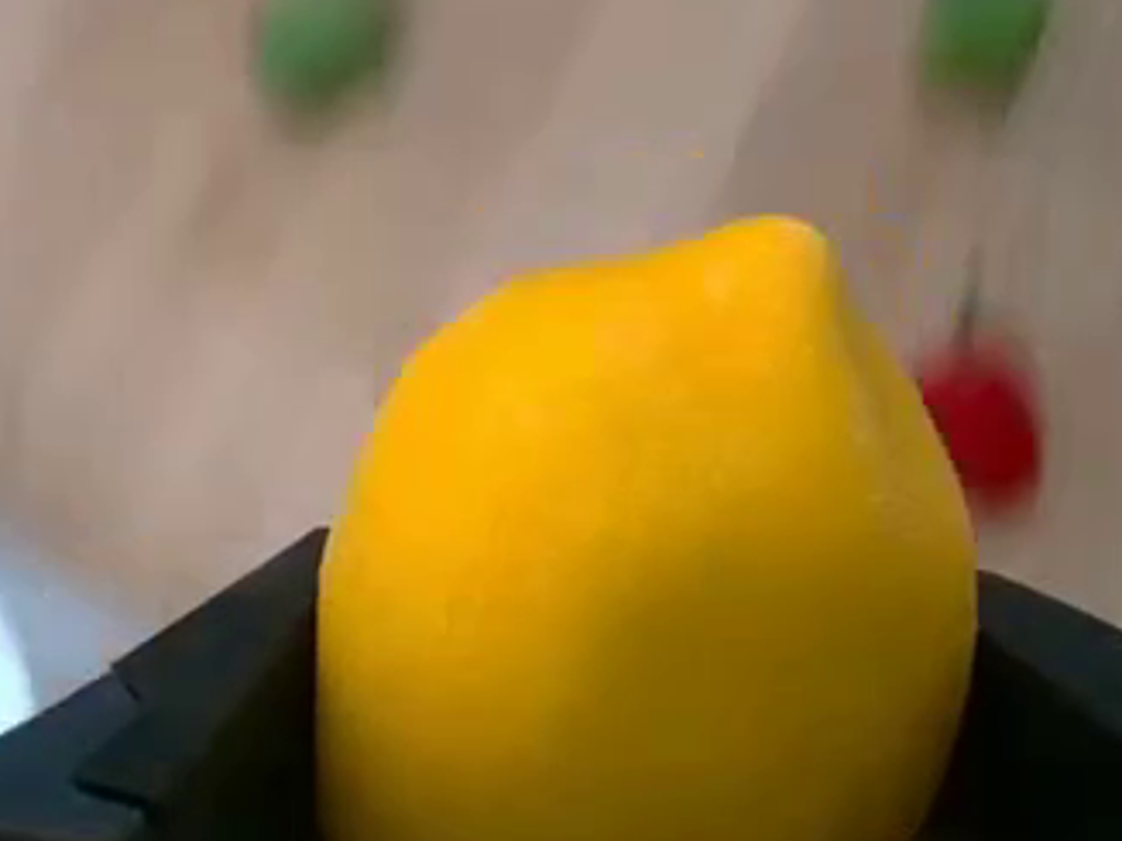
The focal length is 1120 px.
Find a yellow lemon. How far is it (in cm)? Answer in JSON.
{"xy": [646, 612], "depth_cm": 7.0}
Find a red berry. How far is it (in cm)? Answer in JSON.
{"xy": [976, 389], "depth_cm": 22.8}
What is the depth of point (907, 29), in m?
0.271
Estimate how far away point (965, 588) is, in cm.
7.8
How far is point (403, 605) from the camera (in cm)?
7.5
